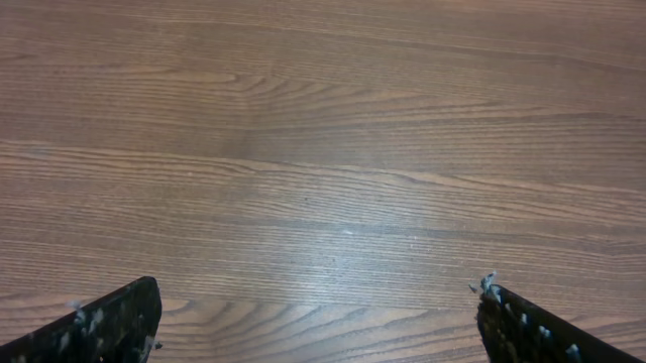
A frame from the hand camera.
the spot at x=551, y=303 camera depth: 37.5cm.
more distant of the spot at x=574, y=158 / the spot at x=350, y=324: The spot at x=574, y=158.
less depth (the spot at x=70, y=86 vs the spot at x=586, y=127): The spot at x=70, y=86.
